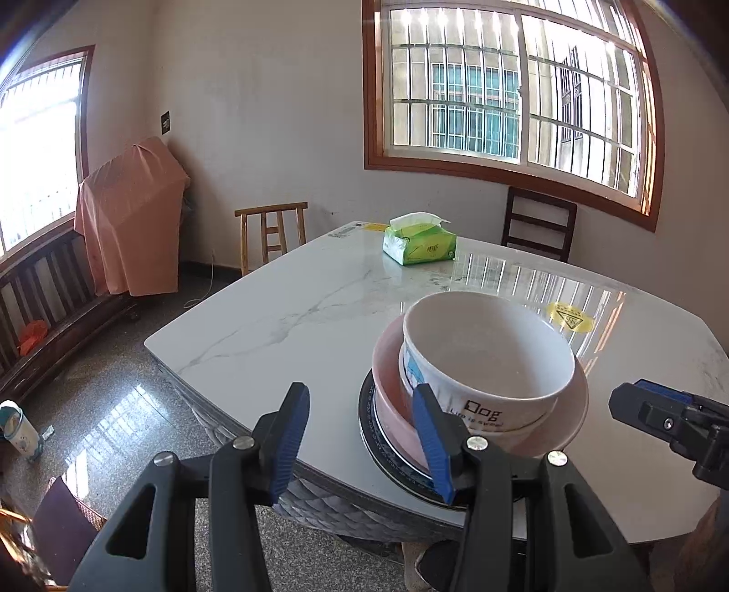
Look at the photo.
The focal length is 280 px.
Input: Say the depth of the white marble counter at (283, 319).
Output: 39.4 cm.
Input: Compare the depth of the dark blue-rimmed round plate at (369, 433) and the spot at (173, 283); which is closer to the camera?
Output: The dark blue-rimmed round plate at (369, 433).
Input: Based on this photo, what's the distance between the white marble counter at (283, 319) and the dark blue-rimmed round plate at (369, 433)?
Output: 23.9 cm.
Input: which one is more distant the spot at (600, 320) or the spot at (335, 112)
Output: The spot at (335, 112).
